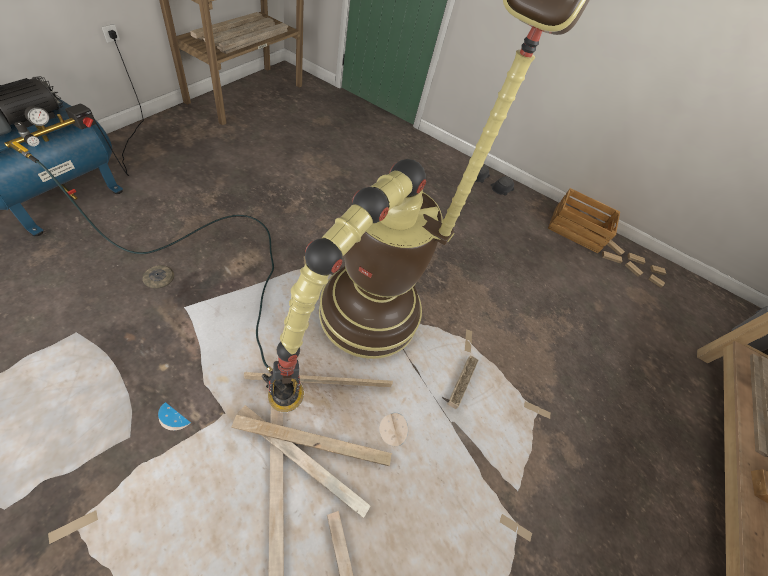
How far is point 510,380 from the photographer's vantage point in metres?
2.037

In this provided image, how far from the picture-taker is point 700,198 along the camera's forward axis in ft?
8.441

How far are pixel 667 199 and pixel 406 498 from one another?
2668 mm

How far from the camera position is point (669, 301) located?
2648 mm

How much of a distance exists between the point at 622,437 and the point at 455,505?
100.5 centimetres

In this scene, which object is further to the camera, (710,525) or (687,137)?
(687,137)

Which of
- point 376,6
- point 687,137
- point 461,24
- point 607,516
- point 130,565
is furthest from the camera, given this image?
point 376,6

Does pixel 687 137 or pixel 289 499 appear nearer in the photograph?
pixel 289 499

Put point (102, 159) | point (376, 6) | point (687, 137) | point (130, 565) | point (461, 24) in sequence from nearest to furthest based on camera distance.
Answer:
1. point (130, 565)
2. point (102, 159)
3. point (687, 137)
4. point (461, 24)
5. point (376, 6)

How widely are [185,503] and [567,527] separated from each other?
1.595 m

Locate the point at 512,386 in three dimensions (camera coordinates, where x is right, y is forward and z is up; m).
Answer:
(0.684, 2.014, -0.524)

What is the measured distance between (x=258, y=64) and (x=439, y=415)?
330.9cm

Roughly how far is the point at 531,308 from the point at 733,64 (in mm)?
1718

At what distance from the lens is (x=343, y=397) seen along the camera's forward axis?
180.6 cm

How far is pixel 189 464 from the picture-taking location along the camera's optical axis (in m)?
1.526

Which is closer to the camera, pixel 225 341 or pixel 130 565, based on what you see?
pixel 130 565

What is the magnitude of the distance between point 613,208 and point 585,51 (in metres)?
1.136

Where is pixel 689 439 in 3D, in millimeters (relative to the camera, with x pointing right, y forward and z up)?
(1642, 2035, -814)

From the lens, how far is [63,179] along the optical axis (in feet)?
6.515

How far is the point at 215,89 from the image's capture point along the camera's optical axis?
2632 millimetres

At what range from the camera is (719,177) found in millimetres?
2445

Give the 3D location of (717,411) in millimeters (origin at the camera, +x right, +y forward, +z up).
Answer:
(1918, 2178, -710)

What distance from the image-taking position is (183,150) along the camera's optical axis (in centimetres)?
260.0
